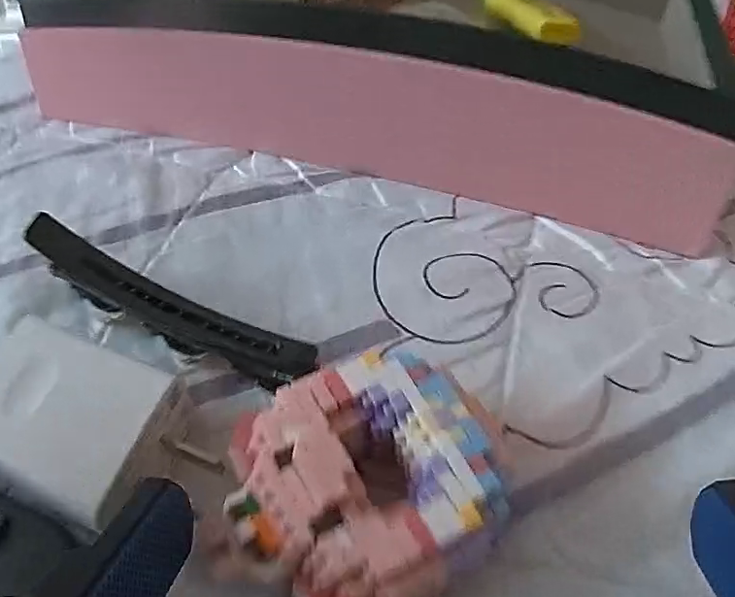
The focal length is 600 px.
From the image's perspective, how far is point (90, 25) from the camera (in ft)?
0.645

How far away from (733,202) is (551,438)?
0.135 meters

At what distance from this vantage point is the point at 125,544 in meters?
0.086

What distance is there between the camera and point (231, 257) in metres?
0.177

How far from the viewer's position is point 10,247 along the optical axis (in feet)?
0.592

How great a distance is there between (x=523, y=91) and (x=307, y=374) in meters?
0.101

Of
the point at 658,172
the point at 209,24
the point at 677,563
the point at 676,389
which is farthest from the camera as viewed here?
the point at 209,24

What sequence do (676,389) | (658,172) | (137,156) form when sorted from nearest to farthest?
(676,389), (658,172), (137,156)

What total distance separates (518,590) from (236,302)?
0.105 meters

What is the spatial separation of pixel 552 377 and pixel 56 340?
0.124 meters

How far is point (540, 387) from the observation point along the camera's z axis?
145 millimetres

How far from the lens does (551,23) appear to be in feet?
0.756

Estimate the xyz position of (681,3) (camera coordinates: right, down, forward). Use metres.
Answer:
(0.170, -0.168, 0.272)

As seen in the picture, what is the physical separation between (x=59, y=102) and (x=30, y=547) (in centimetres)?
19.9

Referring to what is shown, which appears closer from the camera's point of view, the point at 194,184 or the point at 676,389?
the point at 676,389

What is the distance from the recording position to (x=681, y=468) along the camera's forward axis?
12.6cm

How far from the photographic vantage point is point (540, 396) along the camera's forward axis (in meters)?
0.143

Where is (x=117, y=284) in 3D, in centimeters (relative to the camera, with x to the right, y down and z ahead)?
(-6.7, -0.4, 15.1)

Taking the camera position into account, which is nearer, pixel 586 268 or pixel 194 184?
pixel 586 268

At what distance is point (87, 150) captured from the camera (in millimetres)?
218

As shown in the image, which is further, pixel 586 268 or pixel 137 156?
pixel 137 156

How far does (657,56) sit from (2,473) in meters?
0.342

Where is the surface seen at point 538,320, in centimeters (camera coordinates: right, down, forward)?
(4.7, 0.6, 16.0)
